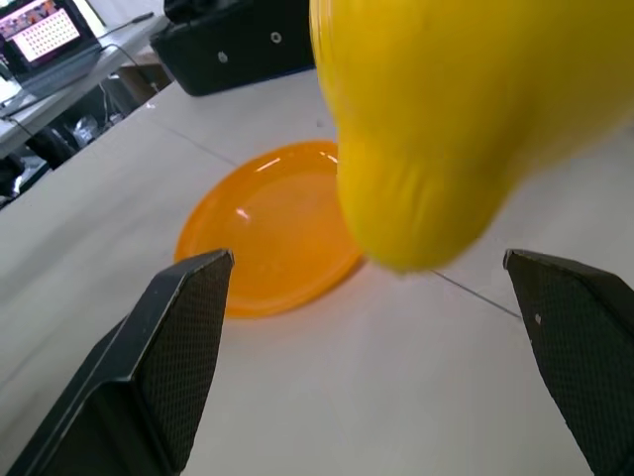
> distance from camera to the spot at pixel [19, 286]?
45.1 cm
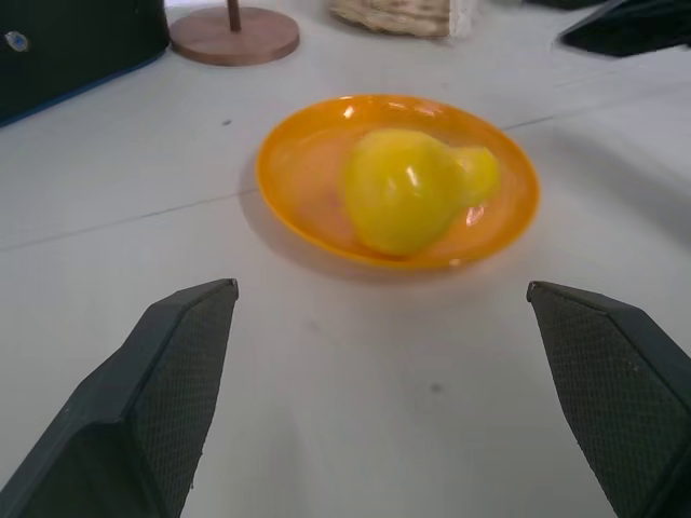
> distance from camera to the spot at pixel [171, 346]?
6.8 cm
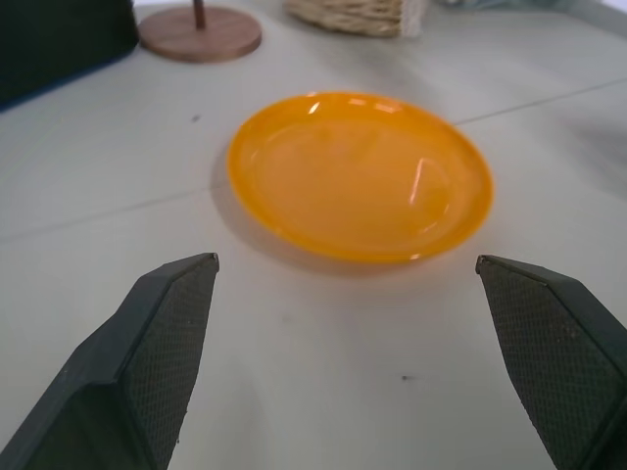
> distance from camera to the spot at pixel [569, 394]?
6.8 cm
